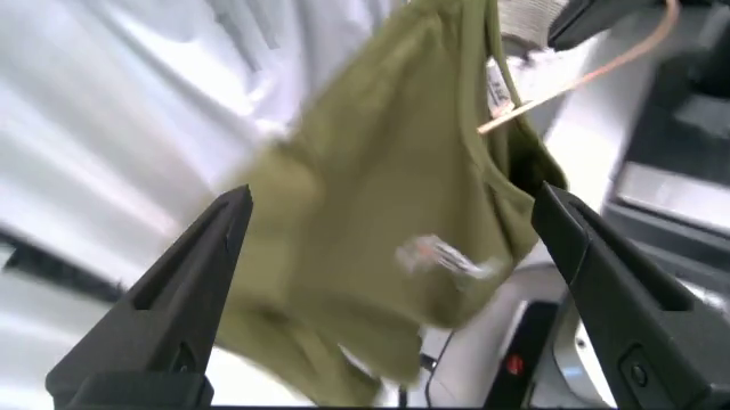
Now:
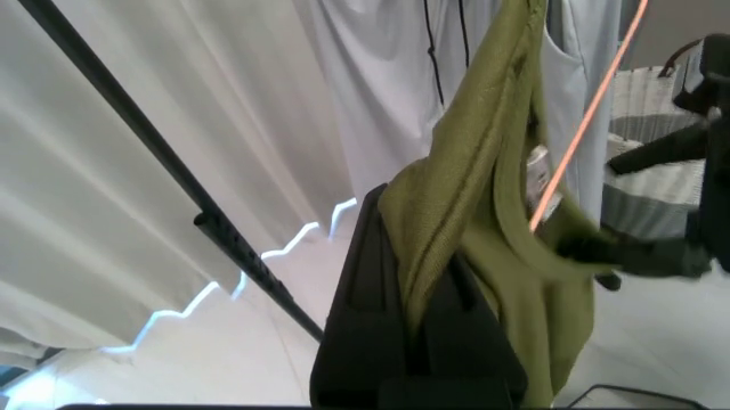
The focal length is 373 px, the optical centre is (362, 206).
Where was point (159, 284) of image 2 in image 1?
[30, 374]
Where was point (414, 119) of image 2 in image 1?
[239, 93]
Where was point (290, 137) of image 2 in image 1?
[134, 160]
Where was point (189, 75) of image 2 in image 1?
out of view
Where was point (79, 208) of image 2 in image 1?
out of view
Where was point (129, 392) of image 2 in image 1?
out of view
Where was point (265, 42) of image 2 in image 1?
[61, 64]
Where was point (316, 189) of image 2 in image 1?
[186, 207]
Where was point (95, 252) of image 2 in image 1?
out of view
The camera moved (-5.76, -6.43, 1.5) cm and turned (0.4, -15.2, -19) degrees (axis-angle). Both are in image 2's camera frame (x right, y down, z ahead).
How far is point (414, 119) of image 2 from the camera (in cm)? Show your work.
Match in image 1: (239, 93)
Lens distortion: small
Corrected for the turn = (239, 93) rotated by (-0.4, 15.2, 19) degrees = (381, 83)
Parallax in y = 83 - 119 = -36 px
Pixels from centre = 83 - 206 = -123 px
Depth = (focal length * move down - pixels from centre * move ahead) / parallax = (373 * (-6.43) - (-123) * 1.5) / (-36) = (-2398.39 - (-184.5)) / (-36) = -2213.89 / (-36) = 61.5 cm
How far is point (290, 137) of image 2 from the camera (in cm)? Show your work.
Match in image 1: (134, 160)
Lens distortion: small
Corrected for the turn = (134, 160) rotated by (-0.4, 15.2, 19) degrees = (275, 118)
Parallax in y = 118 - 137 = -19 px
Pixels from centre = 118 - 206 = -88 px
Depth = (focal length * move down - pixels from centre * move ahead) / parallax = (373 * (-6.43) - (-88) * 1.5) / (-19) = (-2398.39 - (-132)) / (-19) = -2266.39 / (-19) = 119.3 cm
